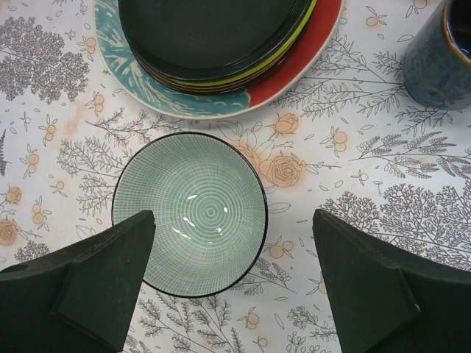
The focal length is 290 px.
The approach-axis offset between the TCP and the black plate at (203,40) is thirteen centimetres.
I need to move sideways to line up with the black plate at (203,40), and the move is two centimetres to the left.
